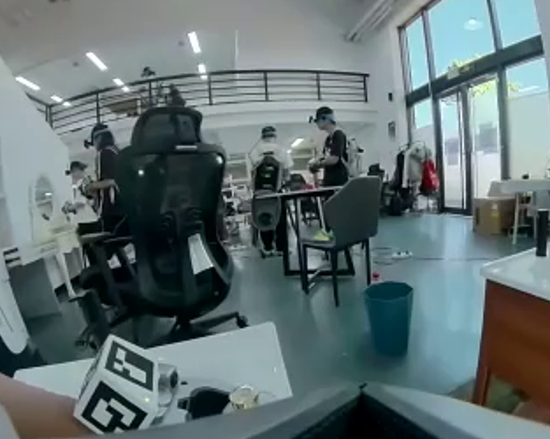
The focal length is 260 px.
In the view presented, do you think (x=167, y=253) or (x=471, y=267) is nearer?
(x=167, y=253)

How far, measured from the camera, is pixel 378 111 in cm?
551.6

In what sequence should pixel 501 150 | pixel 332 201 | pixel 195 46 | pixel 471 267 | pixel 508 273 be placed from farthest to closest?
1. pixel 195 46
2. pixel 501 150
3. pixel 471 267
4. pixel 332 201
5. pixel 508 273

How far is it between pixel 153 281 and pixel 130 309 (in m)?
0.229

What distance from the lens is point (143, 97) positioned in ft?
18.394

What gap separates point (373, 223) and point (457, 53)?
426.3 centimetres

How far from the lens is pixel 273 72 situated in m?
5.624

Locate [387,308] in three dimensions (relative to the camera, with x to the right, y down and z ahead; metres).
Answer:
(0.455, 0.372, 0.988)

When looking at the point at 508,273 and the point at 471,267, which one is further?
the point at 471,267

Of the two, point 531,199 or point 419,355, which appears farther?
point 531,199

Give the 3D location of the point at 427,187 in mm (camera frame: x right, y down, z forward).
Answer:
(2753, -675, 4318)

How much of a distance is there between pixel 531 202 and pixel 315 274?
2.744m

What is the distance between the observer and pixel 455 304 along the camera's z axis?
1287 mm

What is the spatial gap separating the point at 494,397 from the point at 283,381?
110.1 cm

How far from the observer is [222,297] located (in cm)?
121.0

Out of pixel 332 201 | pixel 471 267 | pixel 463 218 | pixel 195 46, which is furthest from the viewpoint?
pixel 195 46

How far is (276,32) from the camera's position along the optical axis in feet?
18.053

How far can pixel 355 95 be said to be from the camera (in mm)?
5719

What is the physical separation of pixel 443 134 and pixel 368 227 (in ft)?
13.140

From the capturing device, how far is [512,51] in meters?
2.446

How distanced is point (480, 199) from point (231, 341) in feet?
11.755

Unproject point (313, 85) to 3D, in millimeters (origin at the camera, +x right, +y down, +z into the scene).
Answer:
(722, -3013, 5699)

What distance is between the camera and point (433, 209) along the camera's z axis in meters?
4.508
